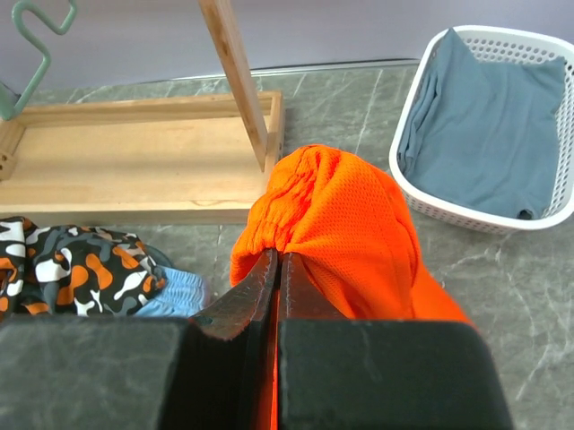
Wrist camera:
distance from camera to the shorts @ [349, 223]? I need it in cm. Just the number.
14.8
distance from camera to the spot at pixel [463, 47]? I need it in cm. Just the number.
58.1
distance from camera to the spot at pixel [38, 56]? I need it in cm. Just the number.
72.3
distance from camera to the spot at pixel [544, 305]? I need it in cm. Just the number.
46.7
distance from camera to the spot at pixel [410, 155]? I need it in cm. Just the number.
50.3
